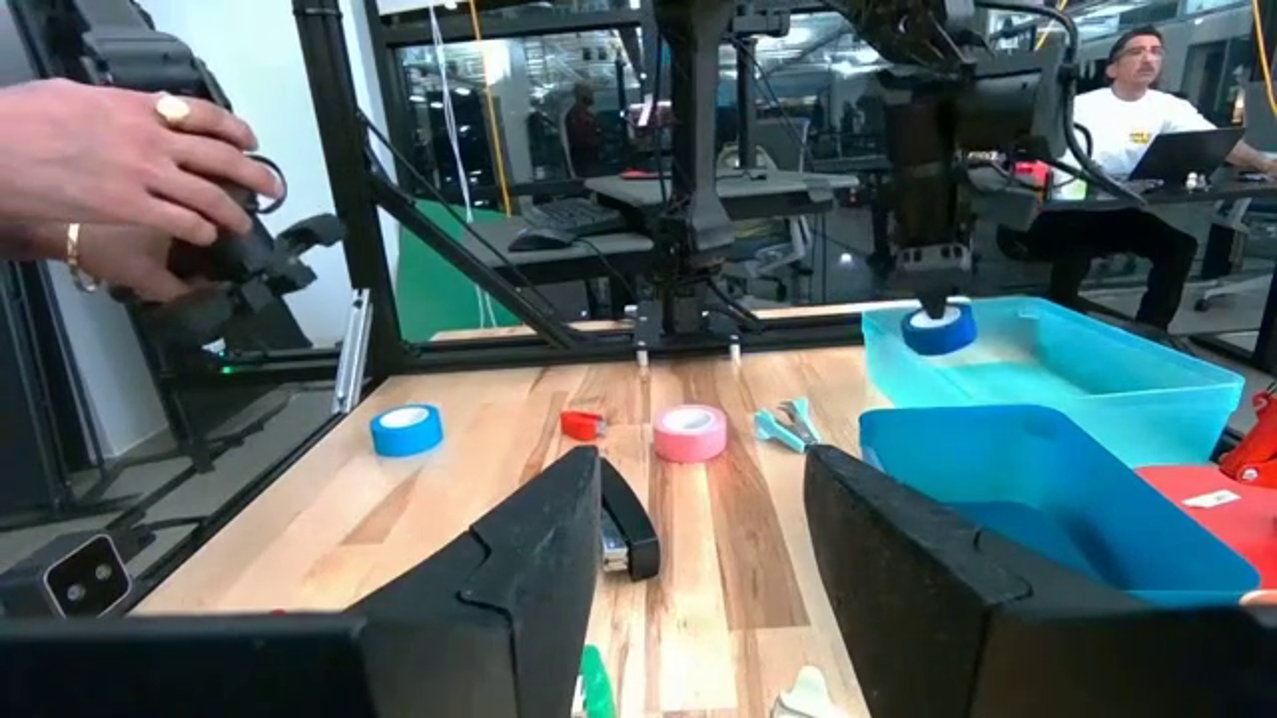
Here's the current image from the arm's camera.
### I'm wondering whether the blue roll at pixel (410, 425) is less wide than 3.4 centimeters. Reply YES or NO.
NO

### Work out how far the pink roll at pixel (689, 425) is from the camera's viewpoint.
53.9 centimeters

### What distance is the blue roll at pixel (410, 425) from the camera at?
56.4 centimeters

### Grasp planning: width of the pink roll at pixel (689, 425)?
5.7 centimeters

